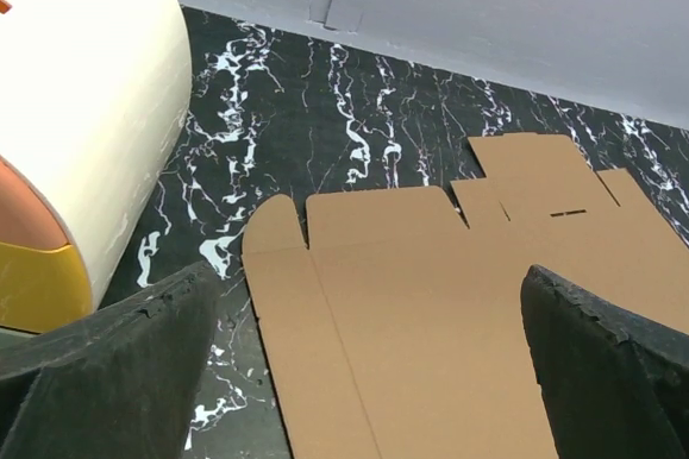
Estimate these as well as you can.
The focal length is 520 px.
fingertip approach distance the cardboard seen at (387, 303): 0.148 m
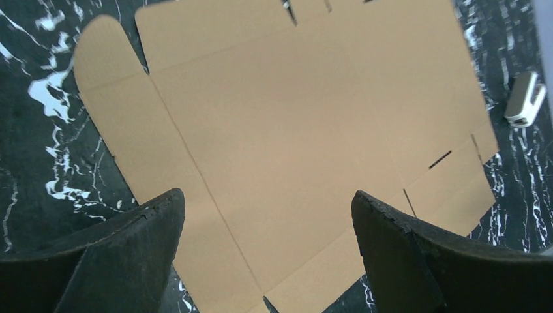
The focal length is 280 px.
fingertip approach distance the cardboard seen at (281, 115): 0.159 m
